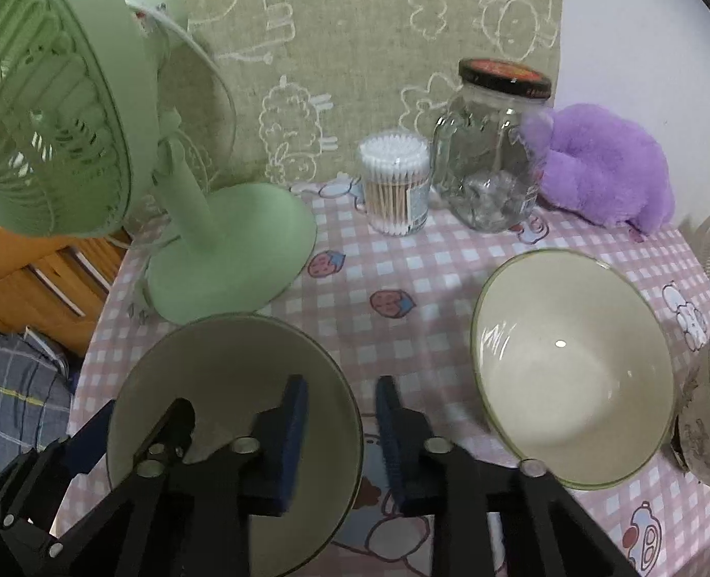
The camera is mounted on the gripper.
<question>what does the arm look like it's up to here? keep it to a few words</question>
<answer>probably reaching for a bowl</answer>
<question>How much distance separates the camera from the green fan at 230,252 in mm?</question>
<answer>approximately 249 millimeters</answer>
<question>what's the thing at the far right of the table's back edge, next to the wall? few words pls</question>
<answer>a fluffy purple plush</answer>
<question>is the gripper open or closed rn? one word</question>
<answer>open</answer>
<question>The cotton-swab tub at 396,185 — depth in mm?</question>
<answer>approximately 229 millimeters</answer>
